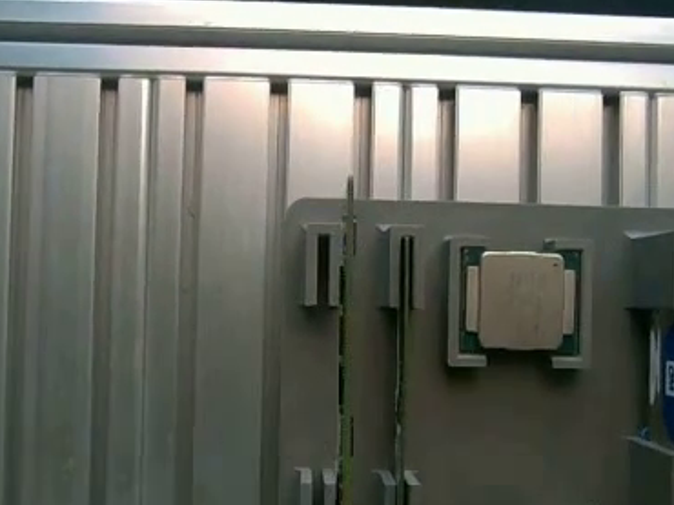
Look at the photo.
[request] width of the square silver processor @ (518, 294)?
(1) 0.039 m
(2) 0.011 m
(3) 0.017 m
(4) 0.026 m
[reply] 1
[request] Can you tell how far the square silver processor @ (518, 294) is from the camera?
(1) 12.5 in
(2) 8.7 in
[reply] 1
